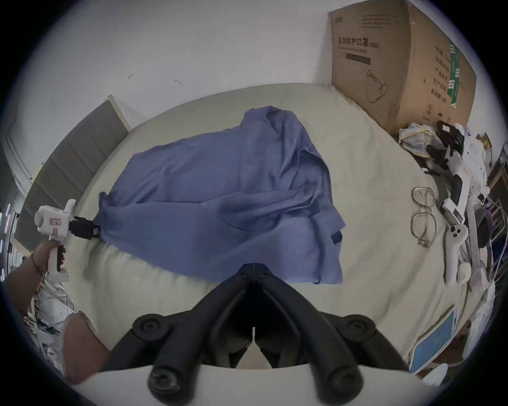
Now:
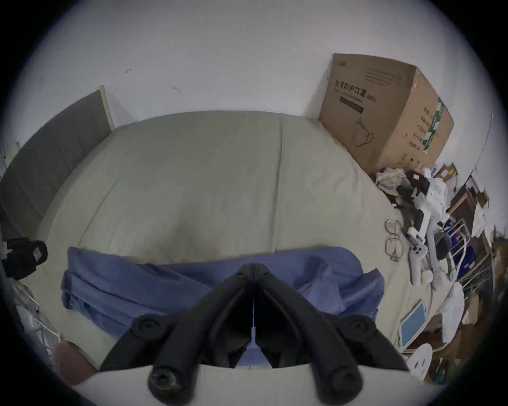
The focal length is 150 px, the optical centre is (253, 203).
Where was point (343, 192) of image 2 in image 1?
[352, 151]
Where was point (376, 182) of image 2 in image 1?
[400, 141]
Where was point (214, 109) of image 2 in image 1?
[219, 92]
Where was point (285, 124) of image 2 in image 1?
[290, 91]
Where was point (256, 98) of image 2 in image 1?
[258, 72]
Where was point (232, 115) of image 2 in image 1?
[235, 93]
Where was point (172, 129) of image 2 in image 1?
[176, 119]
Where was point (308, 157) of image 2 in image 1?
[310, 118]
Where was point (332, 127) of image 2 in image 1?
[345, 88]
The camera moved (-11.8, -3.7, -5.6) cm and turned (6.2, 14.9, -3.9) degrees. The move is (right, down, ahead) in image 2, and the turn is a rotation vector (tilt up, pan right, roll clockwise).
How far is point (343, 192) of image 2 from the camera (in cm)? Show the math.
In image 1: (352, 151)
Lens distortion: too large to triangulate
Estimated depth ~ 39.4 cm
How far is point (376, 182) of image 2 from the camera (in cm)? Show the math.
In image 1: (400, 141)
Lens distortion: too large to triangulate
Estimated depth ~ 44.4 cm
